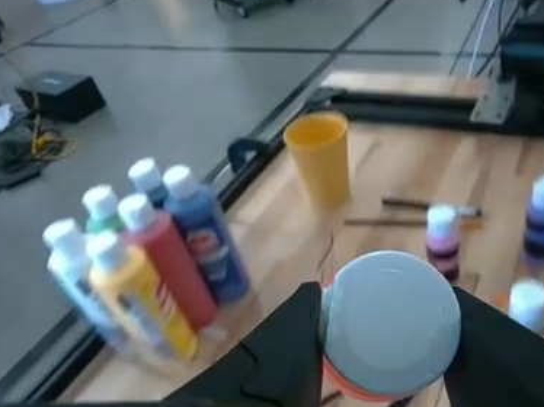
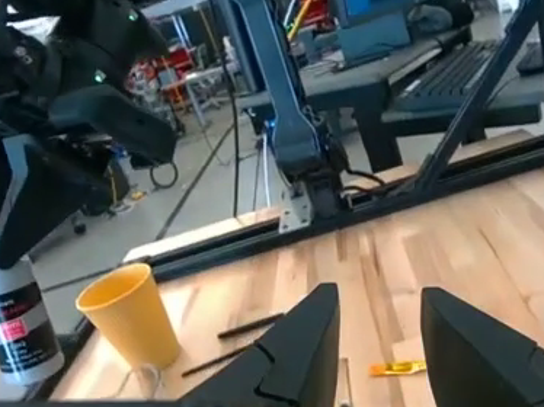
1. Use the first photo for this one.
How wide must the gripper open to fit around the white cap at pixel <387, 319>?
I'd estimate 26 mm.
